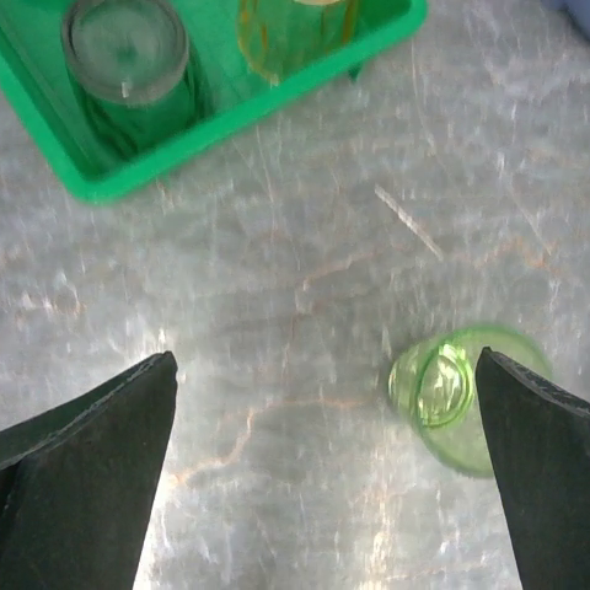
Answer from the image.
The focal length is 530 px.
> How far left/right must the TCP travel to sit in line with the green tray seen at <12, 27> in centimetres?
left 20.5 cm
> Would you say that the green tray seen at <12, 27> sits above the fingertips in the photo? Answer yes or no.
yes
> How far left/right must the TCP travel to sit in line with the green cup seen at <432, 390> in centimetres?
right 5.5 cm
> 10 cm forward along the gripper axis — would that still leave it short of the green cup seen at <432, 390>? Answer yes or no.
no
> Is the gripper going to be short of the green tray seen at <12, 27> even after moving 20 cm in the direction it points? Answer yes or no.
yes
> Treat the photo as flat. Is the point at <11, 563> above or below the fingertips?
below
